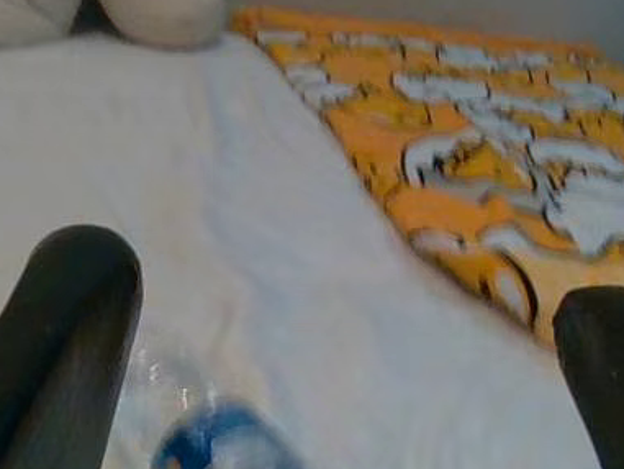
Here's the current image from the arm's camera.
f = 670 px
(1) What's the range from the camera to the point at (351, 95)? Reply in plain English.
Solution: The camera is 0.905 m from the point at (351, 95).
(2) What's the range from the camera to the point at (81, 350)? Reply in plain English.
Solution: The camera is 0.077 m from the point at (81, 350).
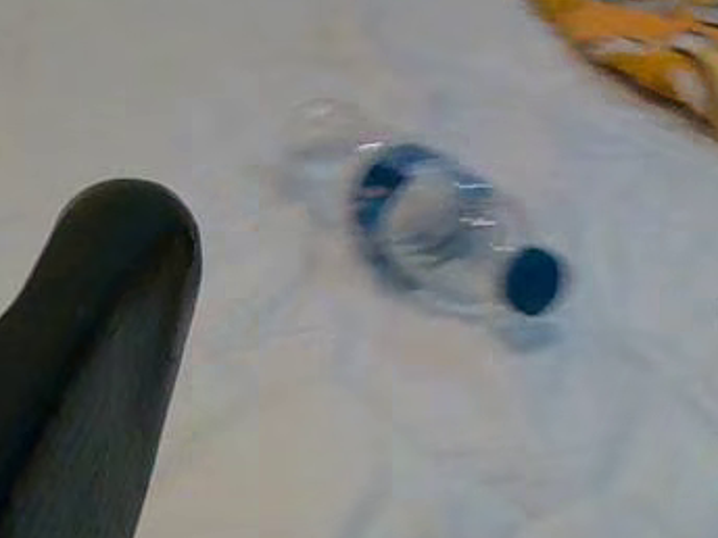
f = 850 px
(3) What's the range from the camera to the point at (696, 324)? Reply in plain English.
Solution: The camera is 0.411 m from the point at (696, 324).
(4) What's the range from the camera to the point at (362, 1)? Reply in plain English.
Solution: The camera is 0.751 m from the point at (362, 1).
